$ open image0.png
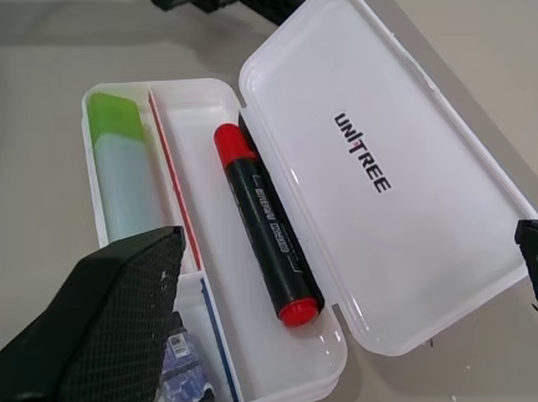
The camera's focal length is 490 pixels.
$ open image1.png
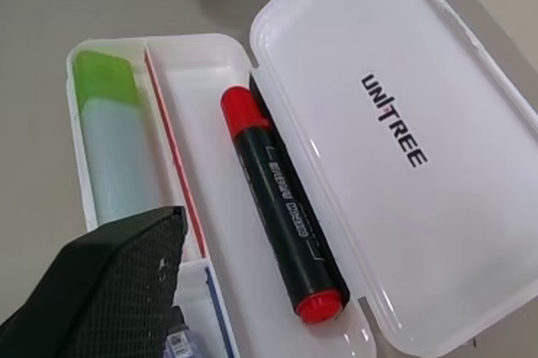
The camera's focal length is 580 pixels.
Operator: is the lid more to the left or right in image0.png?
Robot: right
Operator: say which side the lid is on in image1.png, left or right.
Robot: right
